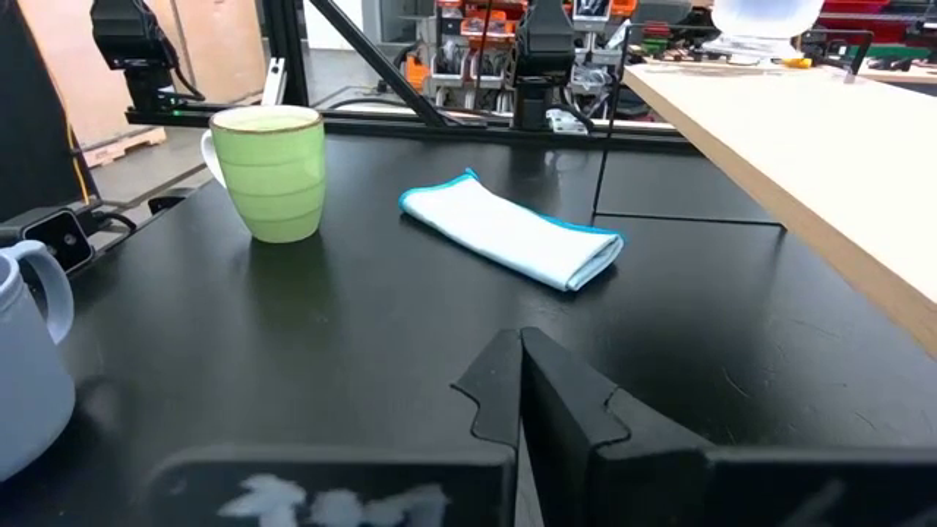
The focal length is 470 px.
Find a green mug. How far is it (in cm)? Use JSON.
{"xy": [265, 139], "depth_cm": 37.5}
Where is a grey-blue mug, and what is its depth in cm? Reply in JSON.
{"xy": [37, 385], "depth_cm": 21.9}
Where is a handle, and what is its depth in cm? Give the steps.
Position in the image: (31, 253)
Endpoints: (23, 241), (70, 326)
Span in pixels = sqrt((70 - 23)^2 + (326 - 241)^2) = 97 px
Real span: about 5.5 cm
Distance from the camera = focal length * real span / span in pixels = 470 * 5.5 / 97 = 26.6 cm
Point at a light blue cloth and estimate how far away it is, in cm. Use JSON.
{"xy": [551, 249], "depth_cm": 42.1}
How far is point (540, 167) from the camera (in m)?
0.64
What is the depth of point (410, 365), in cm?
30.9
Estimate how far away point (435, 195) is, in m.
0.52
